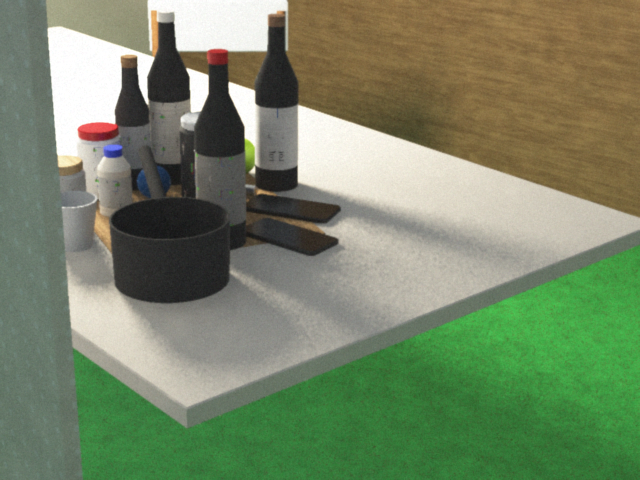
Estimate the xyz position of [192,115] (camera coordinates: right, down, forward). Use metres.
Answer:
(-0.211, -0.206, 1.920)

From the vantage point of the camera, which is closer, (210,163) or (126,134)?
(210,163)

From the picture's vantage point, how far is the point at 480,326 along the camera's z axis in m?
3.376

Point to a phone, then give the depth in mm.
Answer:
[292, 208], 1921 mm

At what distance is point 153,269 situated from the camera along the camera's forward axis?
157.5cm

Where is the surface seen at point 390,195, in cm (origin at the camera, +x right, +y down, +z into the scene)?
(12.3, -7.7, 201.3)

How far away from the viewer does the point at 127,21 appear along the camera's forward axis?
5.083m

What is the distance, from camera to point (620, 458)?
273.4 cm

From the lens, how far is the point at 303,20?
15.677 feet

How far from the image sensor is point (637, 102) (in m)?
3.859

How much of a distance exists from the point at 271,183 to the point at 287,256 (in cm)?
28.9

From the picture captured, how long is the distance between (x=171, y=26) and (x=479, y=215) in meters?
0.610

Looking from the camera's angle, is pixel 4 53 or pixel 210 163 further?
pixel 210 163

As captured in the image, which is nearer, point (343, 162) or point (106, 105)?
point (343, 162)

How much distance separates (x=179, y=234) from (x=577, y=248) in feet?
2.015

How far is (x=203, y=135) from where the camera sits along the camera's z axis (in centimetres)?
170.6

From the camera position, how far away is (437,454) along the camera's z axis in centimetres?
274.1

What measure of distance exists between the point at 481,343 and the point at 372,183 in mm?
1319
